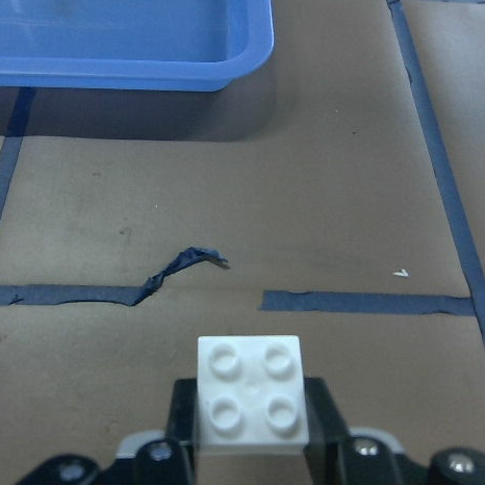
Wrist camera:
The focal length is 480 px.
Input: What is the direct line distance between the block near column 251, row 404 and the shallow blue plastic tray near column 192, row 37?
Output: 25.3 centimetres
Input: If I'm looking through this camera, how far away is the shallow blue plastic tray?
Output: 31.6 centimetres
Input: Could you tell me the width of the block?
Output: 3.1 centimetres
